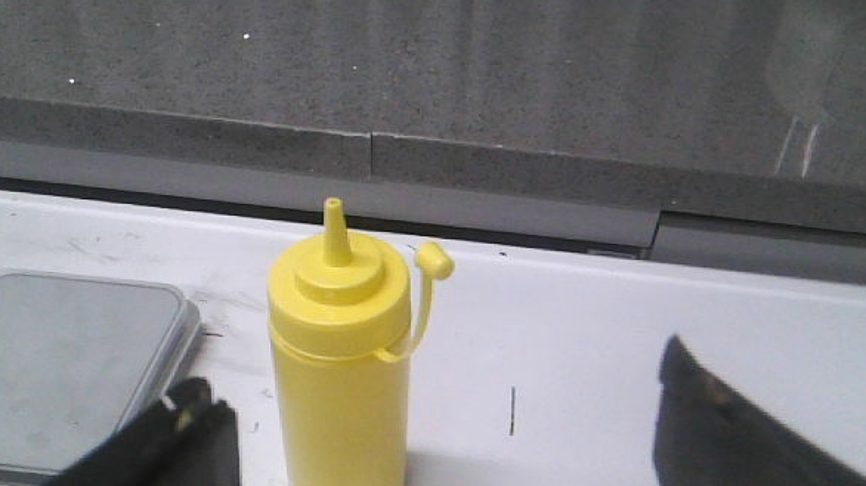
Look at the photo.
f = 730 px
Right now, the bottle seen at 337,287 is 175 mm from the gripper tips.
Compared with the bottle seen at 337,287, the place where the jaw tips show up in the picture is lower.
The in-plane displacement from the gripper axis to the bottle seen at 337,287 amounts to 39 mm to the left and 53 mm down.
